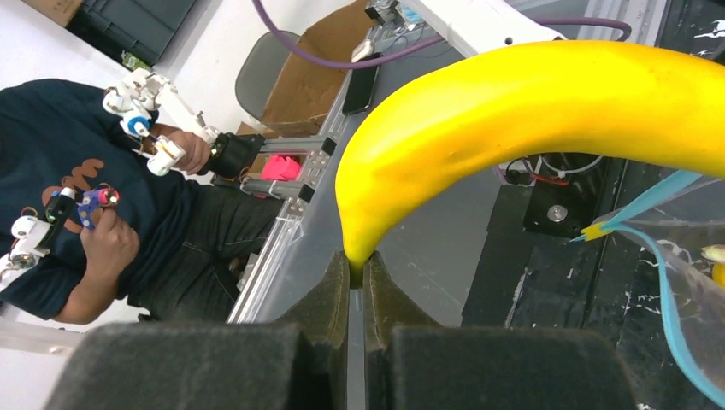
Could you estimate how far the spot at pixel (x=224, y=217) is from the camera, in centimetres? The range from the camera to the spot at pixel (x=224, y=217) is 95 cm.
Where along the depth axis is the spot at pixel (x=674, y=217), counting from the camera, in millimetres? Measured from the camera, the spot at pixel (x=674, y=217) is 335 mm away.
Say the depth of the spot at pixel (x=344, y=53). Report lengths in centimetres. From the lens, the spot at pixel (x=344, y=53) is about 124 cm away.
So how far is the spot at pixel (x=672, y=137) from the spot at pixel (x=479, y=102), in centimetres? The distance of the spot at pixel (x=672, y=137) from the spot at pixel (x=479, y=102) is about 4 cm.
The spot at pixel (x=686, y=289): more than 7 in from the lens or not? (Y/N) Y
